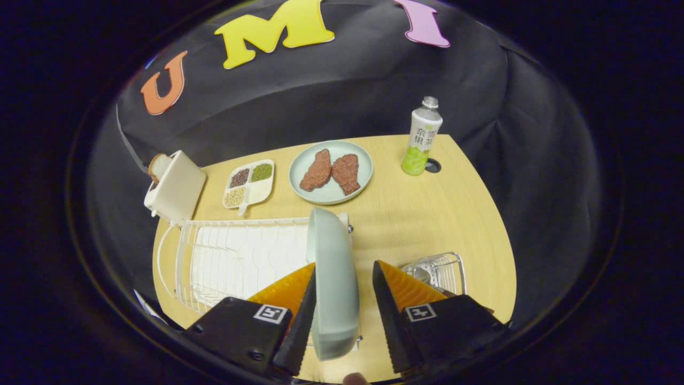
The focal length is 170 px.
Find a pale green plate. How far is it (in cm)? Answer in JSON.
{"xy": [326, 195], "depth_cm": 38.2}
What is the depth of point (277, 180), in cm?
43.4
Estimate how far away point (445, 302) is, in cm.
6.2
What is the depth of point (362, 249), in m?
0.310
